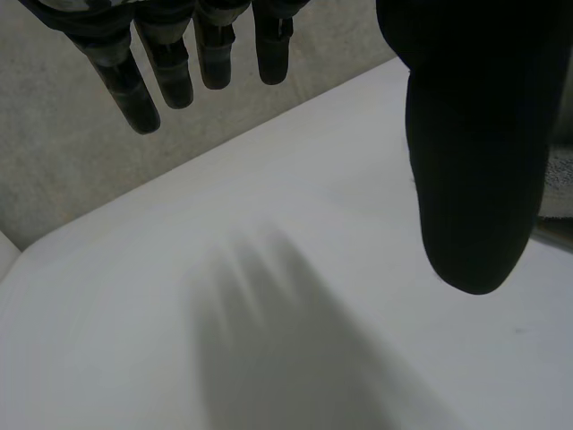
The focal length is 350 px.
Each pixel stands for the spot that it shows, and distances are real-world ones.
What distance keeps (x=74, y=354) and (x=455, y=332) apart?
0.326 meters

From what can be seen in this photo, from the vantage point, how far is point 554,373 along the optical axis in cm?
17.2

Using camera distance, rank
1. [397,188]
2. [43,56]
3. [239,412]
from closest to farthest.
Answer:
[239,412]
[397,188]
[43,56]

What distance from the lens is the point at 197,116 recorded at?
60.4 centimetres

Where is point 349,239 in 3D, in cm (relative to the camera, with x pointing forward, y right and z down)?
(30.1, 5.3, 1.9)

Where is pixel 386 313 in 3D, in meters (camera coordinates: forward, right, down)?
(0.232, 0.065, 0.063)

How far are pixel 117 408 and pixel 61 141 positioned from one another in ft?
1.474

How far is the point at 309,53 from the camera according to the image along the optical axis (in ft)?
2.085

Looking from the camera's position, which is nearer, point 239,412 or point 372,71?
point 239,412

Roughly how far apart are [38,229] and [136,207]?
0.179 m

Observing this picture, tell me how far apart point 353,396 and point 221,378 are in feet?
0.314

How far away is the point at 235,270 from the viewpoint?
33.1 cm

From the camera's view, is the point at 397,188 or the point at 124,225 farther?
the point at 124,225

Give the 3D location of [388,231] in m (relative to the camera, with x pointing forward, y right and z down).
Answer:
(0.290, 0.083, 0.011)

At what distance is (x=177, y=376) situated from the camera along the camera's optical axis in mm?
261

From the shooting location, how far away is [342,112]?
0.538 m

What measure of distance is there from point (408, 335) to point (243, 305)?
0.135m

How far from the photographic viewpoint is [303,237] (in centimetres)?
32.8

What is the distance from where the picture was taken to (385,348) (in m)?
0.214

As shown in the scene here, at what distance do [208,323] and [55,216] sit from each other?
441mm

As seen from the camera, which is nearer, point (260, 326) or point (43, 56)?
point (260, 326)

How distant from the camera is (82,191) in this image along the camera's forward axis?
1.906ft

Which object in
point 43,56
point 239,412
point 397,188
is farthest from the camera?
point 43,56
